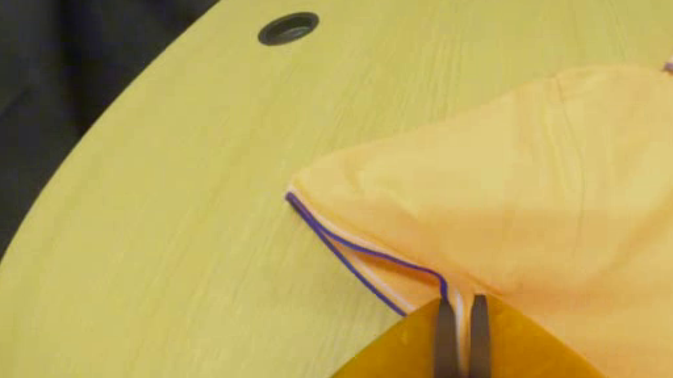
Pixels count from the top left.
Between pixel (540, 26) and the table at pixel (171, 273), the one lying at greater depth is pixel (540, 26).
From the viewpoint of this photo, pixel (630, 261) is 15.0 centimeters away.
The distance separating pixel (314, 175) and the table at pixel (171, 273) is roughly 11.1 centimeters.
